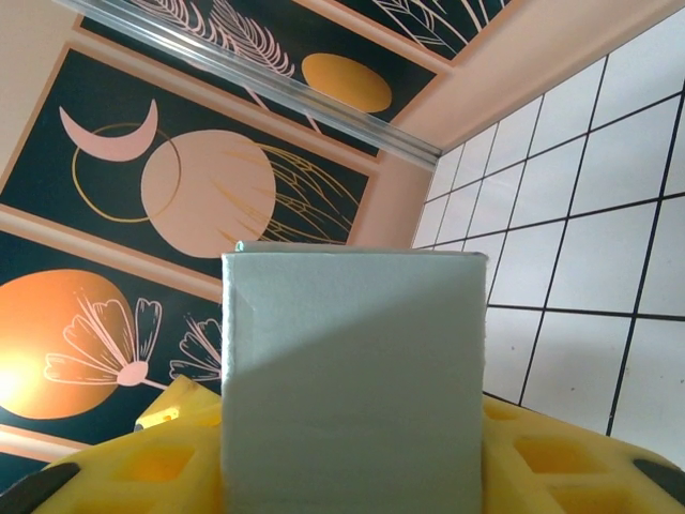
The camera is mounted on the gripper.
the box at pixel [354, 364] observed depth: 6.5 centimeters.
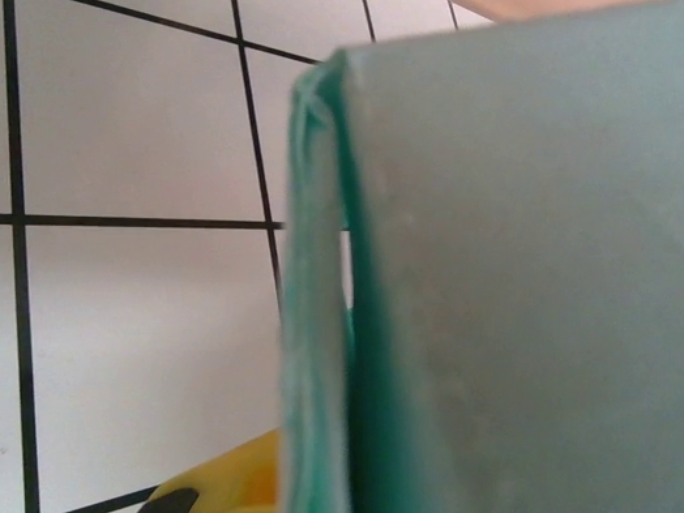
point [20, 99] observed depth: 19.5 centimeters.
